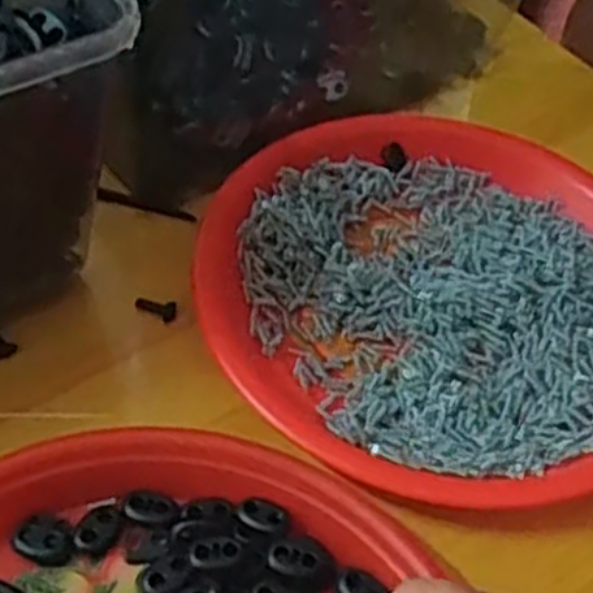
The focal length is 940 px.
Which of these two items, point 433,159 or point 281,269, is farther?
point 433,159

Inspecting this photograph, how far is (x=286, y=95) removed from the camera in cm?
50.7

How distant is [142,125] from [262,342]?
139mm

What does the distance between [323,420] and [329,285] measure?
7.7 centimetres

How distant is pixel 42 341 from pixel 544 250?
0.24 meters

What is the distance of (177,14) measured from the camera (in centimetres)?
50.0

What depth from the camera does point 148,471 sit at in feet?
1.18

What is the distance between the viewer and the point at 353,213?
482 mm

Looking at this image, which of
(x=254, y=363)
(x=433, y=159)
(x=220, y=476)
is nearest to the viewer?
(x=220, y=476)

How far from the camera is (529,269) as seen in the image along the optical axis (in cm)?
45.5

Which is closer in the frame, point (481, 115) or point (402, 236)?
point (402, 236)

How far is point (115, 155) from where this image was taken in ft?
1.56

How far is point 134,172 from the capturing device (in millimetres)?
480

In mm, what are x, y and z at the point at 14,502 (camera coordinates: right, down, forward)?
(-106, 78, 348)

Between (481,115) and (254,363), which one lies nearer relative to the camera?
(254,363)

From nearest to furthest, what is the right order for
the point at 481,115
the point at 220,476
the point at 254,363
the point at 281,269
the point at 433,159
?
the point at 220,476 → the point at 254,363 → the point at 281,269 → the point at 433,159 → the point at 481,115

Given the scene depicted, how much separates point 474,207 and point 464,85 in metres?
0.12

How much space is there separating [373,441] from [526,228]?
15.6cm

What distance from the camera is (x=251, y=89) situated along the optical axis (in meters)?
0.50

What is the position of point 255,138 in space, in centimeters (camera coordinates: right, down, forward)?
(-2.1, -8.1, 48.7)

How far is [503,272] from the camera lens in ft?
1.47

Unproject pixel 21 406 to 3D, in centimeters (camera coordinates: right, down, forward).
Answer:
(-11.6, 4.6, 39.2)

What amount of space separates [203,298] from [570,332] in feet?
0.55
